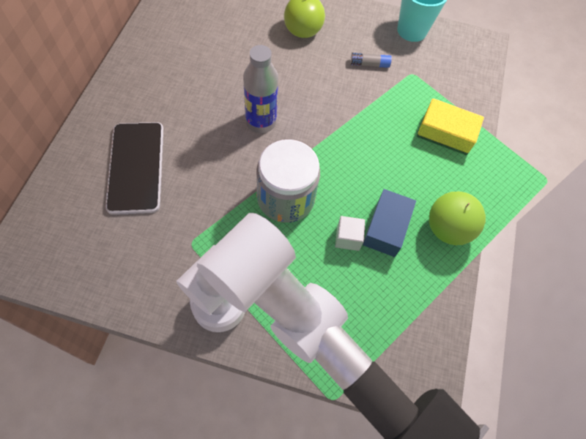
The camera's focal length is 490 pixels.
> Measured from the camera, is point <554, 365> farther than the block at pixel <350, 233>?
Yes
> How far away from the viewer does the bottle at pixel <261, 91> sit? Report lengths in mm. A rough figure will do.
The bottle at pixel <261, 91> lies at roughly 698 millimeters from the camera.
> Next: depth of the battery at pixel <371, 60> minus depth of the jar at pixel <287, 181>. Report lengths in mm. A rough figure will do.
Subtracting the depth of the jar at pixel <287, 181> from that of the battery at pixel <371, 60> gives 208 millimeters.
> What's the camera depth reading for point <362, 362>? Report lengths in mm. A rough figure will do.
The camera sees point <362, 362> at a depth of 472 millimeters.
